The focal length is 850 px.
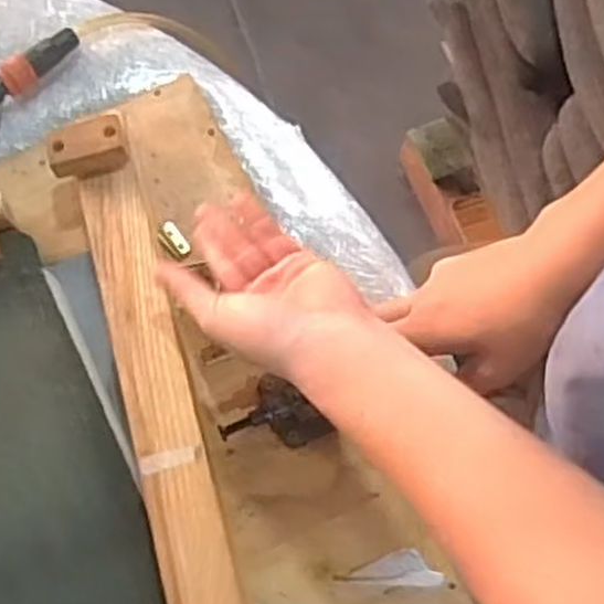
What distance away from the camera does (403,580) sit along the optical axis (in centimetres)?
60.6

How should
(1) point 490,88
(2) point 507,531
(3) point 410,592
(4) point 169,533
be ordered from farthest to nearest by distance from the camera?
(1) point 490,88 > (3) point 410,592 > (4) point 169,533 > (2) point 507,531

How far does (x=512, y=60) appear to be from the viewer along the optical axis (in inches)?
41.47

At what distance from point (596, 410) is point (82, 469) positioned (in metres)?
0.318

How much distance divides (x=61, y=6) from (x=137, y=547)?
475mm

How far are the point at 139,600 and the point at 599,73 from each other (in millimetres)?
723

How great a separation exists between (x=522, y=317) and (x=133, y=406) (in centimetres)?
25.6

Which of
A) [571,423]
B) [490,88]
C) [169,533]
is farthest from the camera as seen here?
[490,88]

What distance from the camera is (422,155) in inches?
56.61

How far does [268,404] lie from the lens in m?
0.602

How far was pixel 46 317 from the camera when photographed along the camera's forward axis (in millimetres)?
598

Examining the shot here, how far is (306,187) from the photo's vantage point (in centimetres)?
70.9

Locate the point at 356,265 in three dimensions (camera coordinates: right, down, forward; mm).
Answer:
(41, -29, 689)

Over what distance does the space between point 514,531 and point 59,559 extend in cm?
29.8

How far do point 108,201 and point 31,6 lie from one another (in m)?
0.239

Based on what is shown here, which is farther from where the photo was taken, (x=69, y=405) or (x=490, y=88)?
(x=490, y=88)

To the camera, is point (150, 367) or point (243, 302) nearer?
point (243, 302)

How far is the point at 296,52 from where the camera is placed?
5.308ft

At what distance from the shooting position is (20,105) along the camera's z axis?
698mm

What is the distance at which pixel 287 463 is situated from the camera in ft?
2.051

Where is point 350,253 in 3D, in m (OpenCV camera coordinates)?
(0.037, -0.038, 0.692)

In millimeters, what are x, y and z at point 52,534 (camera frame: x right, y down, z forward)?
(-164, 153, 541)

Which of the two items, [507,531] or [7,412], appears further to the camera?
[7,412]
